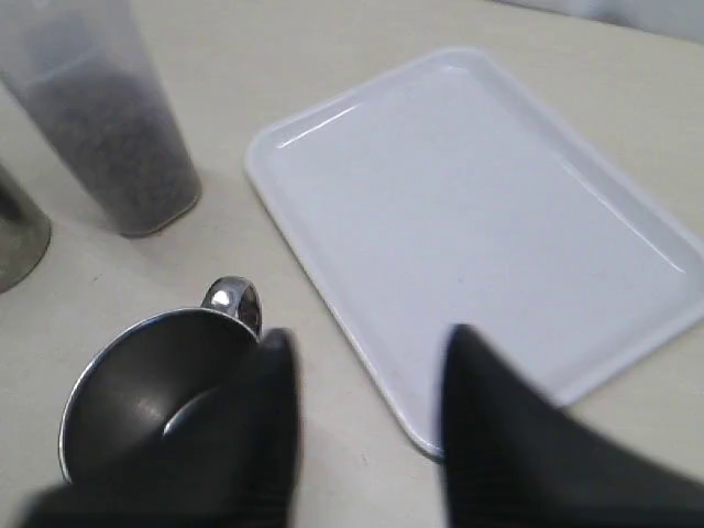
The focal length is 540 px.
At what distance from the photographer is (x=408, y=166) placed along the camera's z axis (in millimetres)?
371

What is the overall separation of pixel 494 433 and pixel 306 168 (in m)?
0.316

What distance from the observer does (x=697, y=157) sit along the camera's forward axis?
35.4 centimetres

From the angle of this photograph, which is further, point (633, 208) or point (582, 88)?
point (582, 88)

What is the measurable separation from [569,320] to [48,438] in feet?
0.940

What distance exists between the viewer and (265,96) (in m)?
0.428

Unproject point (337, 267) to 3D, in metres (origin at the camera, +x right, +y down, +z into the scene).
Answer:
(-0.008, 0.016, 0.329)

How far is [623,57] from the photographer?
412mm

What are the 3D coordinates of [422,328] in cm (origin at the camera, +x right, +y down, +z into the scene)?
(4.0, 4.8, 30.5)

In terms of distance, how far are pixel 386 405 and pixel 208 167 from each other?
318 millimetres

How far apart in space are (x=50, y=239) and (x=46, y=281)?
0.030 m

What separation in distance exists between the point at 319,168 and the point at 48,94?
0.560 ft

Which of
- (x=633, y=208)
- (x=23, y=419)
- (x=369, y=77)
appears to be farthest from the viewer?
(x=369, y=77)

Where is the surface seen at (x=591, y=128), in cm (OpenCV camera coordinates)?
(16.4, -7.8, 37.4)

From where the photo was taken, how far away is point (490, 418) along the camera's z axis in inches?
3.11

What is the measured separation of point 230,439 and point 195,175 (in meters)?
0.296

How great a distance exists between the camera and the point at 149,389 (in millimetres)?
253

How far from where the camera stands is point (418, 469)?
63 millimetres

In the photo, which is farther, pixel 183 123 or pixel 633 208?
pixel 183 123

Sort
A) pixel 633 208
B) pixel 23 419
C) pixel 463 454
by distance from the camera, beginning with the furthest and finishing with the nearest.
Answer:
pixel 633 208
pixel 23 419
pixel 463 454

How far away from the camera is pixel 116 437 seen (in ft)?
0.779

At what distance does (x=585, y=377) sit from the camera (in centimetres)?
28.2
